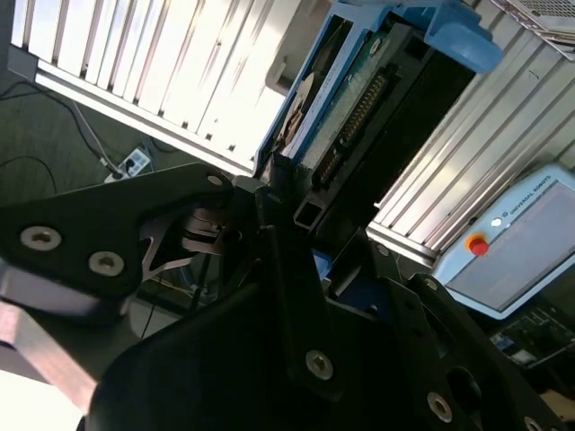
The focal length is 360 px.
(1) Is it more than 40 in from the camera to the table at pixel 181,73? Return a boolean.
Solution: false
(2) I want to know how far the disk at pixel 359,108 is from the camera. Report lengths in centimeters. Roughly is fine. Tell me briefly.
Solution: In camera coordinates, the disk at pixel 359,108 has a depth of 11 cm.
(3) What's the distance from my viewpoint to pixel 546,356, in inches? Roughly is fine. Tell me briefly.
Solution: Pixel 546,356 sits 78 in from the camera.
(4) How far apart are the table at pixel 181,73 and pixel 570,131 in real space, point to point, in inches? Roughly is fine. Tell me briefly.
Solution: A string stretched from the table at pixel 181,73 to pixel 570,131 would measure 24 in.
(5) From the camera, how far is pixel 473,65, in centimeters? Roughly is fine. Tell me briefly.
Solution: Looking through the camera, pixel 473,65 is about 10 cm away.
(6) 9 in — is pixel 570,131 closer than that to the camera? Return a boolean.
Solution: false
